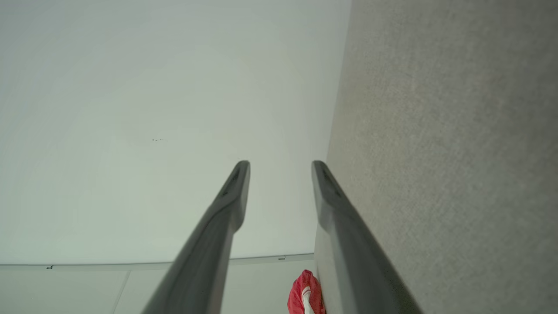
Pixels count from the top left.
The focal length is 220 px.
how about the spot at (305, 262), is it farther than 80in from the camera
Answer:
no
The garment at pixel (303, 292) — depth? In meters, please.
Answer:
0.558m
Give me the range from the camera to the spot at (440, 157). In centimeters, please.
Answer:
14.9cm
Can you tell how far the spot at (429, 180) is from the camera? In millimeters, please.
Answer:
160mm
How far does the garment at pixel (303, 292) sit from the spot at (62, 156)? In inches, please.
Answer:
35.5in
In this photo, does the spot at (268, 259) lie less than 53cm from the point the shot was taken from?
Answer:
no
